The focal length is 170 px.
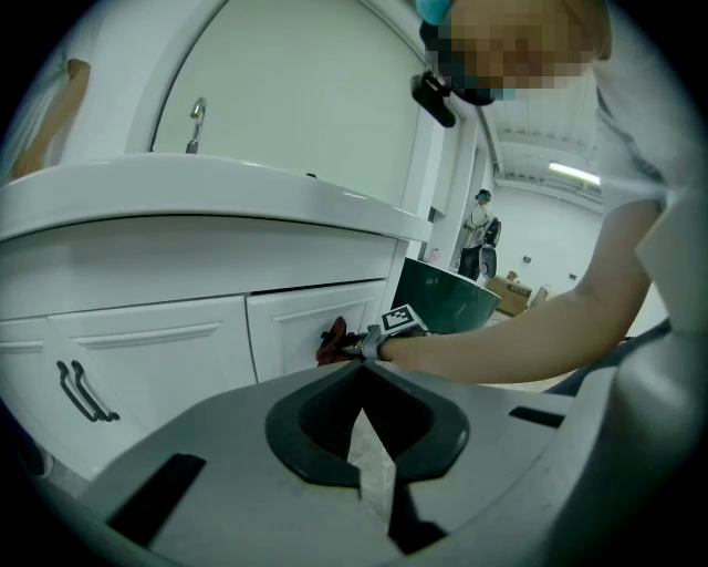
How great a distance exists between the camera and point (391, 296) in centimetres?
42.1

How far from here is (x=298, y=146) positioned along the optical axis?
63.9 cm

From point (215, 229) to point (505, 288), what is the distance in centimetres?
318.3

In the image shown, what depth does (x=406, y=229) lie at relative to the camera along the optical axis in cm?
29.8

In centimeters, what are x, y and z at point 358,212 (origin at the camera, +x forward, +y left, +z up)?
(21.4, -0.2, 9.3)

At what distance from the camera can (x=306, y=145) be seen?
661mm

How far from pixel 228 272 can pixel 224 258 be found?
0.059ft

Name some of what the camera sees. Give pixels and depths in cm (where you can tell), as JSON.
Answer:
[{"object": "person", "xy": [479, 226]}, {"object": "white sink cabinet", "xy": [166, 333]}, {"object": "cloth", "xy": [333, 340], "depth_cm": 30.8}]

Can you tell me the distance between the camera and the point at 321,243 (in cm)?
23.8

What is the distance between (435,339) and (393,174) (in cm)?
124.2

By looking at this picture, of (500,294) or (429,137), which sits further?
(500,294)

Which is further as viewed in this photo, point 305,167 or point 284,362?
point 305,167

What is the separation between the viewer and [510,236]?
2.81 metres

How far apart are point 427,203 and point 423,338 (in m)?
1.33

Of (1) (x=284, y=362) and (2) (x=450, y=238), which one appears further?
(2) (x=450, y=238)

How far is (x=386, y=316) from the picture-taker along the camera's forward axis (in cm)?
30.4

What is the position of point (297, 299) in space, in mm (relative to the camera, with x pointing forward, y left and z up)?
(242, 90, -27)

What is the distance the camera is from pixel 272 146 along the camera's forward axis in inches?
22.46
